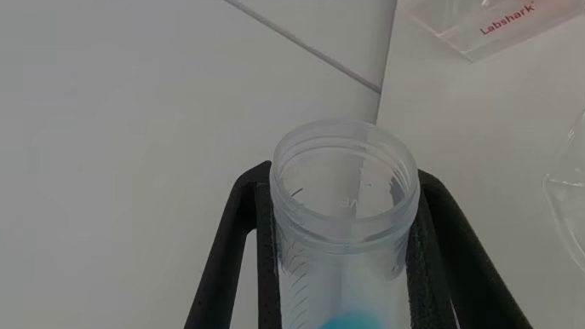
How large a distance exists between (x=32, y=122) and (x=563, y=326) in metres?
0.31

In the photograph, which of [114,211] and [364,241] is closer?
[364,241]

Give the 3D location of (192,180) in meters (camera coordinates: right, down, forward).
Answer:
(-0.067, 0.011, 0.366)

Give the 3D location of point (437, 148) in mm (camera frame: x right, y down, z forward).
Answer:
(105, -11, 399)

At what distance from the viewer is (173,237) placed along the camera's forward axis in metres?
0.35

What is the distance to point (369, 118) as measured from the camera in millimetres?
473

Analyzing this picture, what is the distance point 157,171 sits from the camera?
1.161 feet

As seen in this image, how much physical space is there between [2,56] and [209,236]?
16.3 cm

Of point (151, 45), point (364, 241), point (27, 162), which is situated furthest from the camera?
point (151, 45)

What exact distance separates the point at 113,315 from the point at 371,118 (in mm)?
267

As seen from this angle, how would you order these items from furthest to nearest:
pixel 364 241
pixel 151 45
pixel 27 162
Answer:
1. pixel 151 45
2. pixel 27 162
3. pixel 364 241

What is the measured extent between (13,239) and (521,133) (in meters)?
0.30

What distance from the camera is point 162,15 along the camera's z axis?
382 mm

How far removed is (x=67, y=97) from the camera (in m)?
0.33

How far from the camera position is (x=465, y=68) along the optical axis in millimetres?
397

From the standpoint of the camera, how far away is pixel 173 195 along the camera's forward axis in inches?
14.02

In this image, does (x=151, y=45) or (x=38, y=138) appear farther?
(x=151, y=45)

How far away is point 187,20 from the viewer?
39.2 cm

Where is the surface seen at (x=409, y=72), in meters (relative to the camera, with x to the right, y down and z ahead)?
(0.094, -0.073, 0.448)

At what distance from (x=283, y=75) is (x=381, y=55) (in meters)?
0.11

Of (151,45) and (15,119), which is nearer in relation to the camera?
(15,119)

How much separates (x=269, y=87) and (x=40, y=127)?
0.549ft

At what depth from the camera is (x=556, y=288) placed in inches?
11.25
